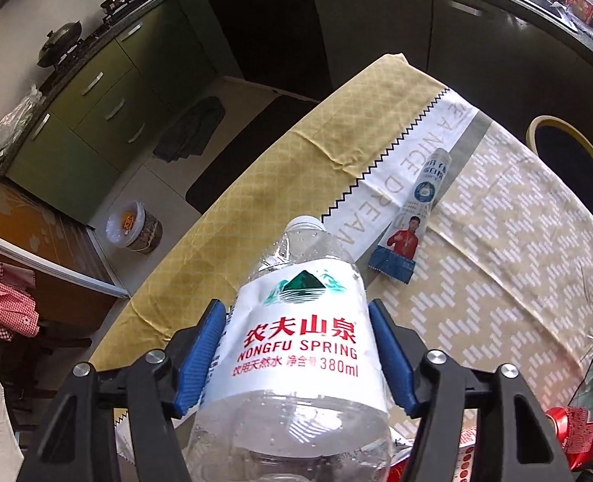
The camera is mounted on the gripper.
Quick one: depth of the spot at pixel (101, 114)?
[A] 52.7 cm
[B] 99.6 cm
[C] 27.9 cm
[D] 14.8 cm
[B]

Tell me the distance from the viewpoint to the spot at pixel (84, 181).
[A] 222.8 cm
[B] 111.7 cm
[B]

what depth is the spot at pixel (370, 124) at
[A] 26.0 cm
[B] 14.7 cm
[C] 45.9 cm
[A]

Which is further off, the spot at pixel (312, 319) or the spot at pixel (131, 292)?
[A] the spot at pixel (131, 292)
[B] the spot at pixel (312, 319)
[A]

